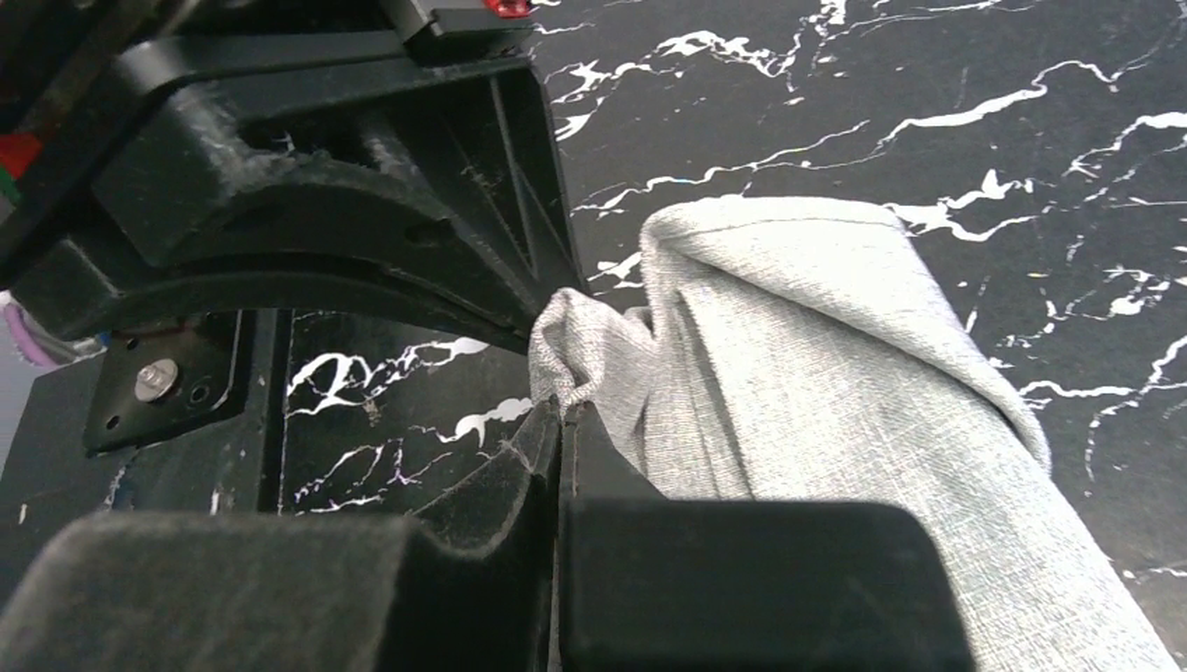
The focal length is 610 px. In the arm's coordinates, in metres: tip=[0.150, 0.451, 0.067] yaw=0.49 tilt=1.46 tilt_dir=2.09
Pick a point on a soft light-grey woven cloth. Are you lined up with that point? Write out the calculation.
Soft light-grey woven cloth: pixel (797, 384)
Spot straight below the gripper: (562, 413)
Error right in the image ≈ 0.060 m
Error up in the image ≈ 0.020 m
Image right, in the arm's axes = (cos(yaw), sin(yaw)) = (cos(0.49), sin(0.49)) = (0.882, 0.471)
Image up, in the arm's axes = (-sin(yaw), cos(yaw)) = (-0.471, 0.882)
Move = error right * image right + error up * image up = 0.060 * (0.882, 0.471) + 0.020 * (-0.471, 0.882) = (0.044, 0.046) m
Goal = tip + move = (0.150, 0.451) + (0.044, 0.046) = (0.194, 0.497) m
Length of the move = sqrt(0.044^2 + 0.046^2) = 0.064 m
Lined up (within 0.02 m)? 0.064 >= 0.02, so no
